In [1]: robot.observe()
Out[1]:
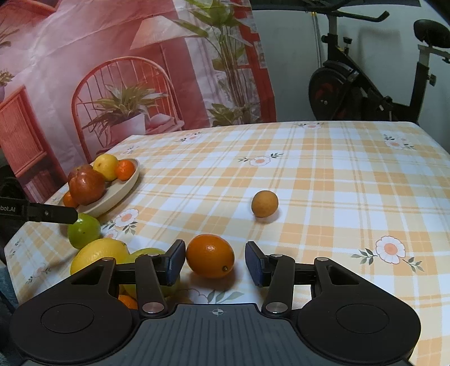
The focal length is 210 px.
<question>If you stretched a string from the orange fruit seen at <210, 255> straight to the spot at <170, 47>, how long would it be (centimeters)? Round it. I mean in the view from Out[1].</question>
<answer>85</answer>
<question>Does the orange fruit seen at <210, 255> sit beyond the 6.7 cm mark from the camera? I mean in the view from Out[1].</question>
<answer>yep</answer>
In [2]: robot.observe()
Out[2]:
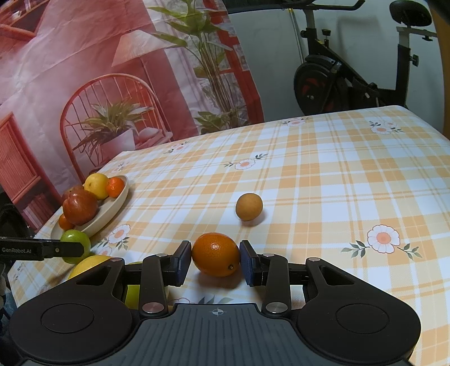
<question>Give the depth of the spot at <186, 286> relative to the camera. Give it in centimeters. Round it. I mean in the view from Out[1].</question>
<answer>17</answer>
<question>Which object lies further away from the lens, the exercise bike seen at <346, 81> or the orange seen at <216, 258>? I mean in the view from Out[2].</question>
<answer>exercise bike</answer>
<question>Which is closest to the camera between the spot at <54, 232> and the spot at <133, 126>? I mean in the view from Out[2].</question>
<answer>spot at <54, 232></answer>
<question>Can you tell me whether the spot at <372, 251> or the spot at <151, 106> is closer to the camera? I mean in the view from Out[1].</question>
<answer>spot at <372, 251></answer>
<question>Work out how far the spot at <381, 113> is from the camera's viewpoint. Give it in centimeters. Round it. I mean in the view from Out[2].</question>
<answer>30</answer>
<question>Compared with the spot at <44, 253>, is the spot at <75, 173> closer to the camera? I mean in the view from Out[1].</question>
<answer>nope</answer>
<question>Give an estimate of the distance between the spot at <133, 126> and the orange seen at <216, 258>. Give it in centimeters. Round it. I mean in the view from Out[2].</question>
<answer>77</answer>
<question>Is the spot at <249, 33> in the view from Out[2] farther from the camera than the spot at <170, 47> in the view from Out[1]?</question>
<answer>yep</answer>
